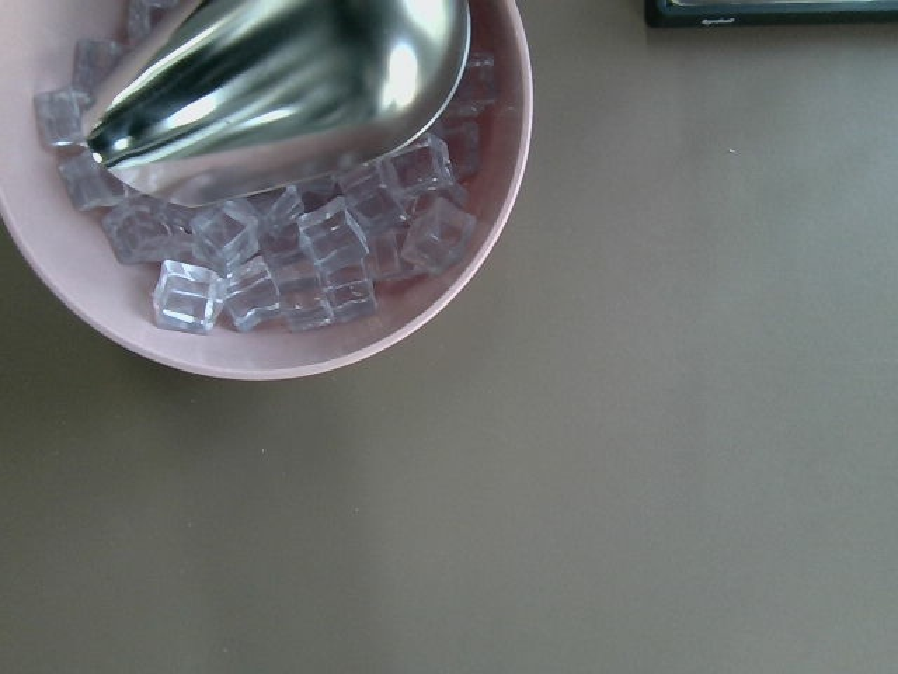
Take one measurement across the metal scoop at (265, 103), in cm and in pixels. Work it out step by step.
Actual size ≈ 13.4 cm
Edges: (94, 103), (445, 103)
Size in pixels = 445 - 94 = 351 px
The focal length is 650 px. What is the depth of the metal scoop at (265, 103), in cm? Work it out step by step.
Distance = focal length · actual size / size in pixels = 650 · 13.4 / 351 = 24.8 cm
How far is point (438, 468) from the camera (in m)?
0.34
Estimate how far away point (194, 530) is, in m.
0.34
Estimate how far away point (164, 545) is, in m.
0.34
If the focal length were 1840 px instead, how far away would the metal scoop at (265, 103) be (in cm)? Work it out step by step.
Distance = focal length · actual size / size in pixels = 1840 · 13.4 / 351 = 70.2 cm
